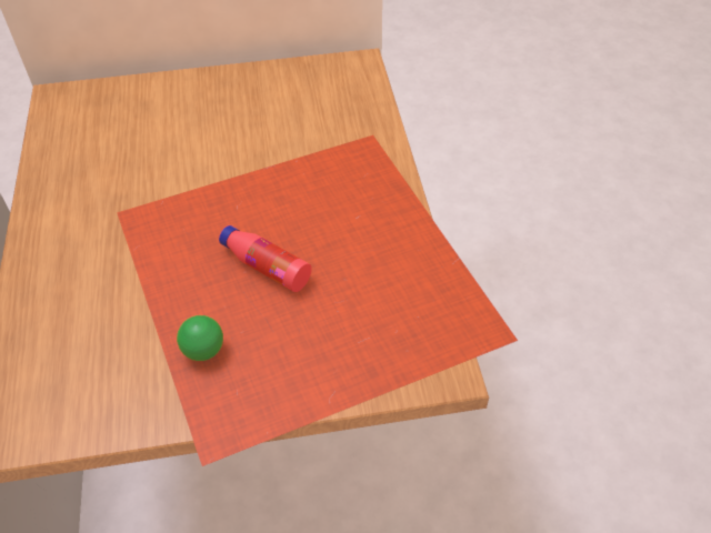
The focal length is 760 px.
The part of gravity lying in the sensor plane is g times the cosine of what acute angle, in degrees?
50 degrees
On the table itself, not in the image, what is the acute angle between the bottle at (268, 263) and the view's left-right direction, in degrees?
36 degrees
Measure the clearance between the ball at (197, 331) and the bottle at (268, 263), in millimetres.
102 millimetres
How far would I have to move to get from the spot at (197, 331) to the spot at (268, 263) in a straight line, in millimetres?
144 millimetres
